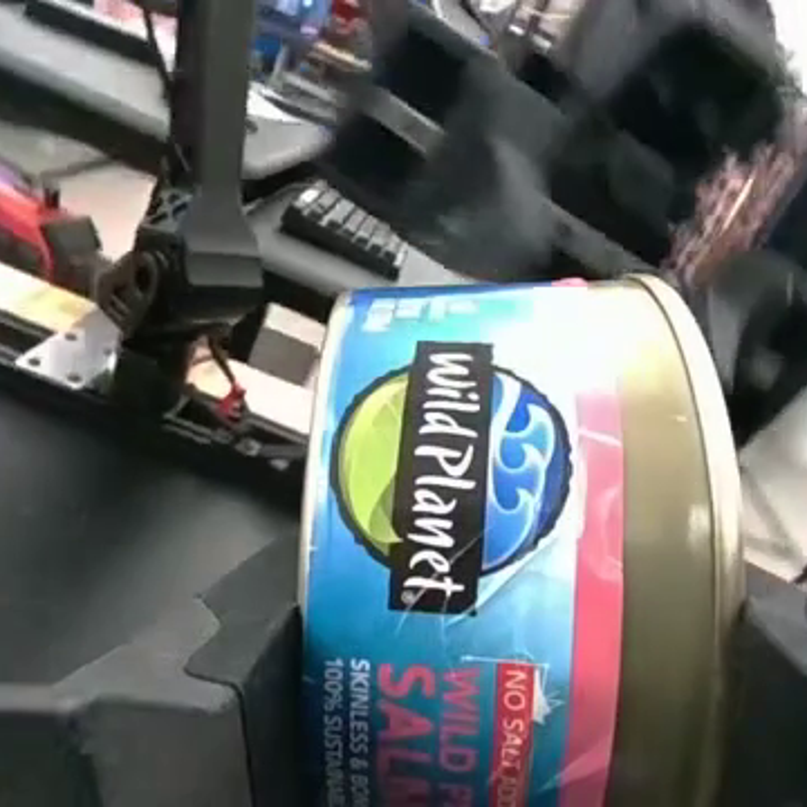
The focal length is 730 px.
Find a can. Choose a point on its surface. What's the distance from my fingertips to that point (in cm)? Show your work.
Where the fingertips would meet: pixel (481, 537), depth ≈ 11.0 cm
Can: pixel (521, 568), depth ≈ 7.4 cm
Ahead = object depth - fingertip depth = 7.4 - 11.0 = -3.6 cm
Right of the fingertips ≈ 0.1 cm
Down from the fingertips ≈ -0.3 cm
Straight-line distance = √(ahead² + right² + down²) = √((-3.6)² + 0.1² + (-0.3)²) = 3.6 cm
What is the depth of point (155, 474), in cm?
50.7
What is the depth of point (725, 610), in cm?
7.2
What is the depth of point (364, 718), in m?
0.07
